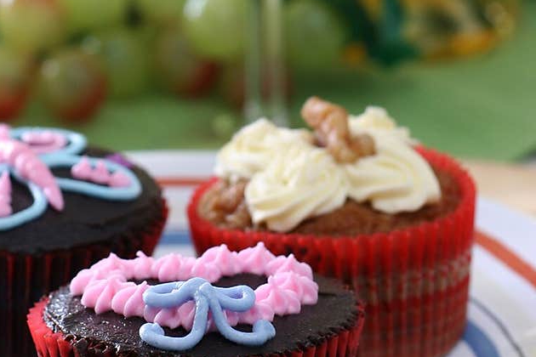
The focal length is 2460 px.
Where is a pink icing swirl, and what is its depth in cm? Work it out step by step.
Location: (212, 267)
Edges: (70, 286), (316, 283)
Size in the image = √((316 - 70)² + (286 - 283)²) = 246 px
Real size ≈ 5.0 cm
Depth = focal length · real size / size in the image = 2460 · 5.0 / 246 = 50.0 cm
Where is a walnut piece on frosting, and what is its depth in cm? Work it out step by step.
Location: (336, 131)
Edges: (305, 101), (363, 158)
Size in the image = √((363 - 305)² + (158 - 101)²) = 81 px
Real size ≈ 1.8 cm
Depth = focal length · real size / size in the image = 2460 · 1.8 / 81 = 54.7 cm
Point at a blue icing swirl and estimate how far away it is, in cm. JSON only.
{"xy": [19, 167], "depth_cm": 55.0}
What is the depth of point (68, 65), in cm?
72.5
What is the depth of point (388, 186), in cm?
54.8
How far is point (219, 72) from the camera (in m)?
0.76
